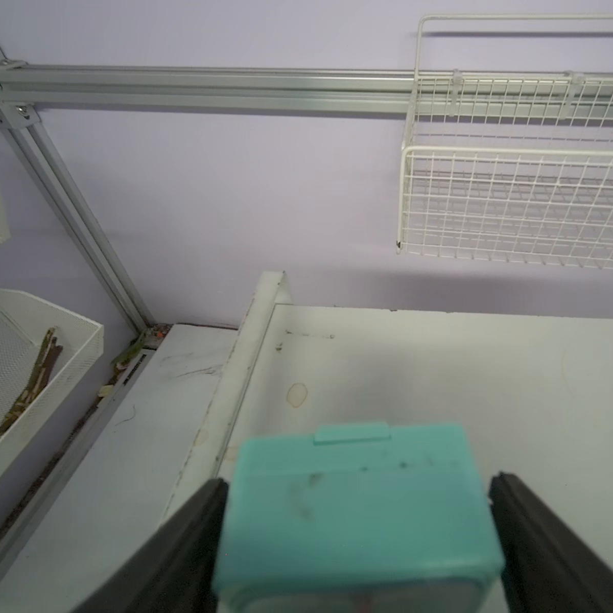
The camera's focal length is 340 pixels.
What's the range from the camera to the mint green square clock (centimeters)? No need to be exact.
7 cm
